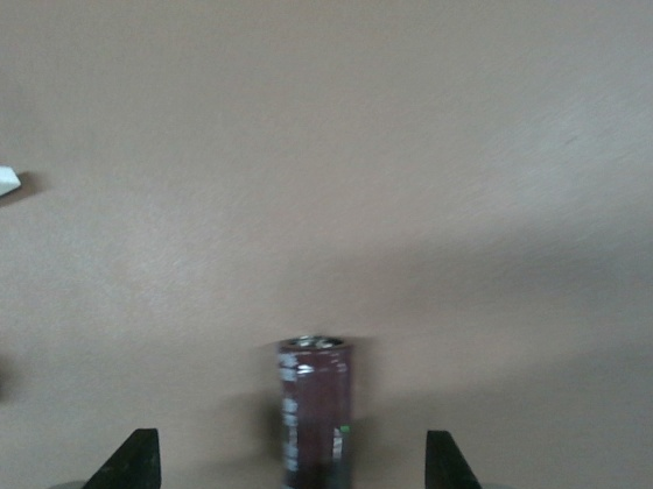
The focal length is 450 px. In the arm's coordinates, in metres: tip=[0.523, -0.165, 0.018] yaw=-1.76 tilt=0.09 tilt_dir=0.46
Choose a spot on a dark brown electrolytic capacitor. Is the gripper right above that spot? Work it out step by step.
Dark brown electrolytic capacitor: pixel (317, 425)
Where the gripper would land: (292, 455)
Offset right in the picture ≈ 0.010 m
Offset up in the picture ≈ 0.012 m
Picture right, in the arm's axes = (cos(yaw), sin(yaw)) = (cos(-1.76), sin(-1.76)) = (-0.188, -0.982)
Picture up, in the arm's axes = (-sin(yaw), cos(yaw)) = (0.982, -0.188)
Move = offset right × picture right + offset up × picture up = 0.010 × (-0.188, -0.982) + 0.012 × (0.982, -0.188) = (0.010, -0.012) m
New position = tip + move = (0.523, -0.165) + (0.010, -0.012) = (0.533, -0.177) m
Length of the move = √(0.010² + (-0.012)²) = 0.016 m
Lined up (within 0.02 m)? 0.016 < 0.02, so yes
